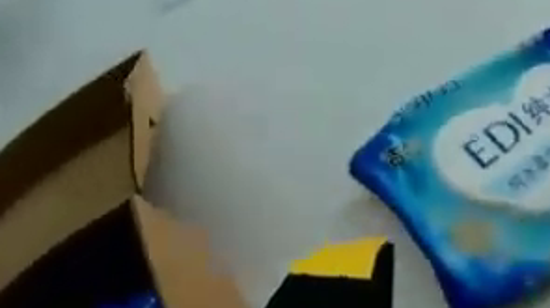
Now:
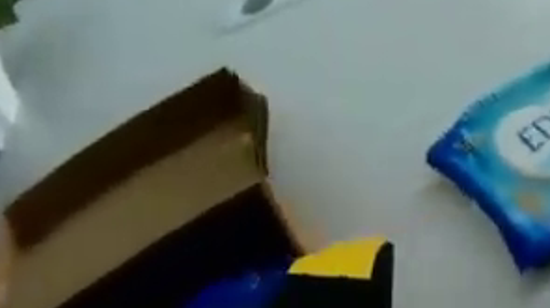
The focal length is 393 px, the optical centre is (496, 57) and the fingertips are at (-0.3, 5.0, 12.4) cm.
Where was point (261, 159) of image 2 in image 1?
[136, 172]
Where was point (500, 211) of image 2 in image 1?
[432, 248]
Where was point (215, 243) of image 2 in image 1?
[96, 263]
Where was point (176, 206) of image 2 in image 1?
[68, 217]
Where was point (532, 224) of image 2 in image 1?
[471, 268]
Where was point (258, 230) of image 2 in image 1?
[127, 254]
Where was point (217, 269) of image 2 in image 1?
[99, 292]
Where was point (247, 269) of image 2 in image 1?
[129, 295]
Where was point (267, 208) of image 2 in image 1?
[134, 229]
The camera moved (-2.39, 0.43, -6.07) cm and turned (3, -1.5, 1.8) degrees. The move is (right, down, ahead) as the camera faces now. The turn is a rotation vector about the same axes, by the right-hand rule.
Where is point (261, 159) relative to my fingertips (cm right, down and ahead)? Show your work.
In image 1: (136, 172)
Lens distortion: too large to triangulate
Depth by eye: about 16.3 cm
Right of the camera: about -11.5 cm
Down from the camera: about 5.0 cm
Offset = (right, down, depth) - fingertips = (-11.5, 5.0, 16.3) - (-0.3, 5.0, 12.4) = (-11.2, 0.0, 3.9) cm
Between the fingers? no
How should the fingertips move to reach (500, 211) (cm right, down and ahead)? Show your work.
In image 1: (432, 248)
Lens distortion: too large to triangulate
Depth by eye: about 21.7 cm
Right of the camera: about 0.2 cm
Down from the camera: about 9.0 cm
Offset = (right, down, depth) - fingertips = (0.2, 9.0, 21.7) - (-0.3, 5.0, 12.4) = (0.5, 4.0, 9.3) cm
Between the fingers? no
